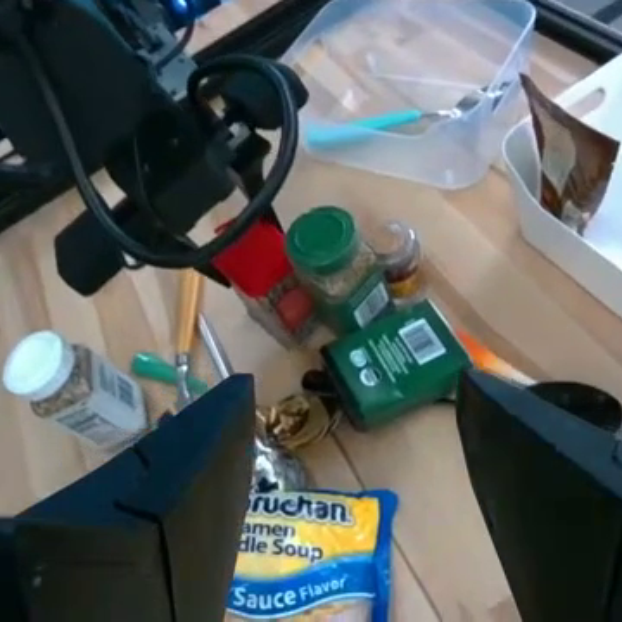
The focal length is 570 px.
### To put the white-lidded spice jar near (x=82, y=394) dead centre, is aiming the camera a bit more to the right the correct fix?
No

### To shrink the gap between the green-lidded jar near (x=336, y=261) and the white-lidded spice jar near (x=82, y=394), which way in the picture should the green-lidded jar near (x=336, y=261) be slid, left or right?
Left

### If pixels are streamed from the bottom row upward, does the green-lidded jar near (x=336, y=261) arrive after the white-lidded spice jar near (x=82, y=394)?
Yes

